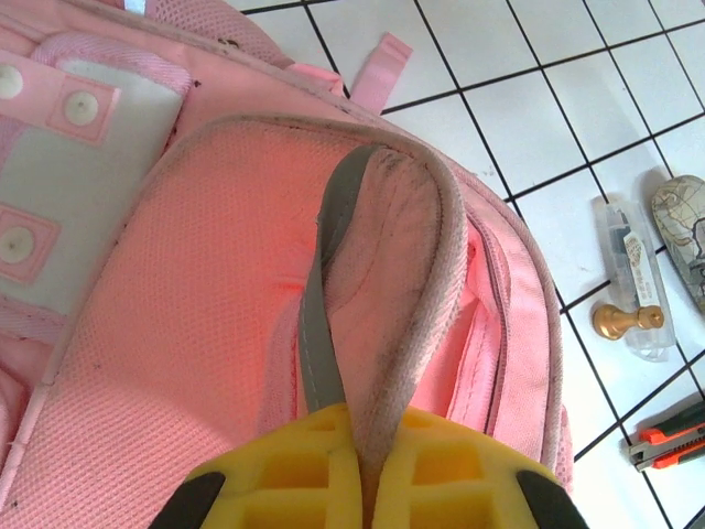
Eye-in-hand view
**What's the spatial distance between the brass-coloured knob near (629, 321) and pixel (130, 166)?
A) 25 cm
B) 36 cm
C) 12 cm
D) 17 cm**
B)

**Tell me: the brass-coloured knob near (629, 321) or the backpack near (198, 287), which is nearer the camera?
A) the brass-coloured knob
B) the backpack**
B)

**Which one is closer to the lens, pixel (372, 344) or pixel (695, 197), in this image?
A) pixel (695, 197)
B) pixel (372, 344)**
B)

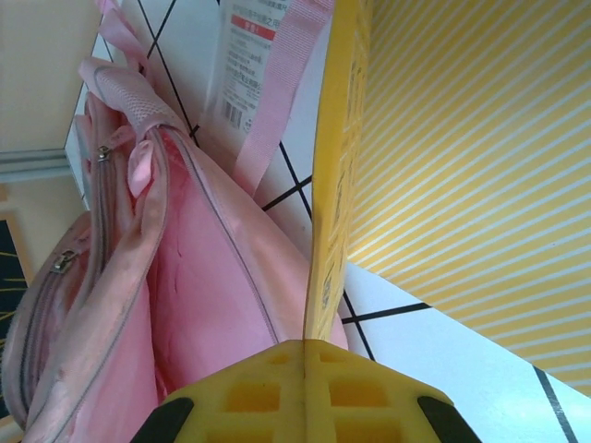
**What's the spatial distance between pixel (210, 139) and the yellow book near (443, 166)?
A) 12 cm
B) 21 cm**
B)

**Tell me: pixel (210, 139) or the yellow book near (443, 166), which is nearer the camera?
A) pixel (210, 139)
B) the yellow book near (443, 166)**
B)

**Which one is closer to the lens, pixel (97, 89) or pixel (459, 348), in this image?
A) pixel (97, 89)
B) pixel (459, 348)**
B)

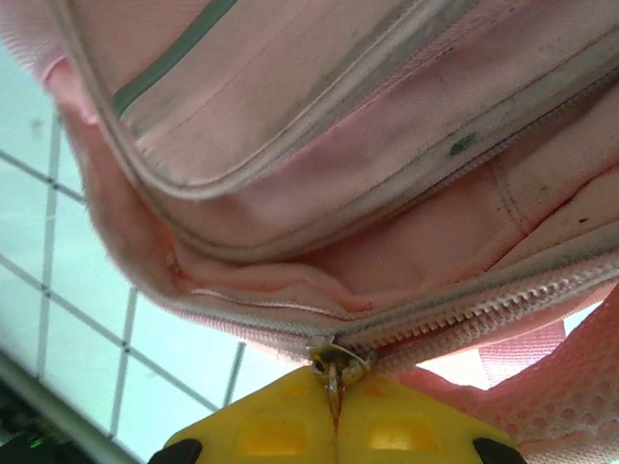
**What's the spatial distance between pixel (281, 392) and the zipper track near (502, 305)?
A) 8 cm
B) 2 cm
C) 4 cm**
C)

**Tell me: pixel (381, 267) or the zipper track near (502, 305), which is nearer the camera?
A) pixel (381, 267)
B) the zipper track near (502, 305)**
B)

**Which one is closer to the lens, pixel (382, 97) or pixel (126, 463), in this image?
A) pixel (126, 463)
B) pixel (382, 97)**
B)

